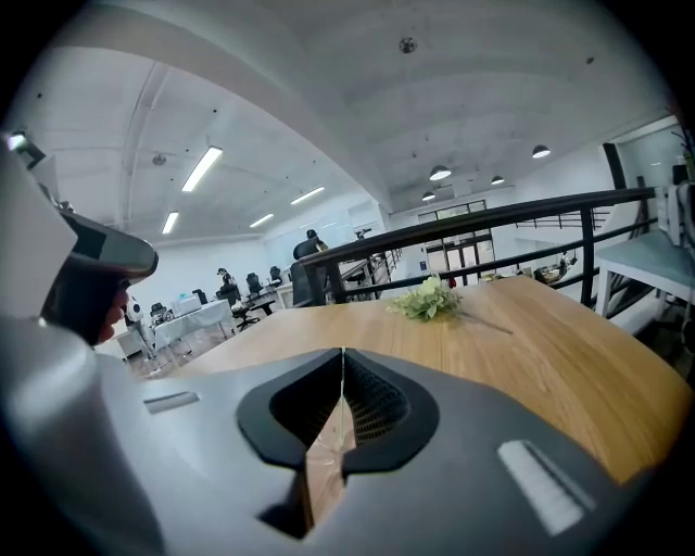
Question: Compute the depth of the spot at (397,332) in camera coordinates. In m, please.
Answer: About 0.404 m from the camera.

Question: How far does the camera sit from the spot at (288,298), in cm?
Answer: It's roughly 203.3 cm from the lens.

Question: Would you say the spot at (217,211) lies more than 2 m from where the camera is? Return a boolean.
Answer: true

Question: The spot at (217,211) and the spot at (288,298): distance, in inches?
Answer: Around 206.5 in.

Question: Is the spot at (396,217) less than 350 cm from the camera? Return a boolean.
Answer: false

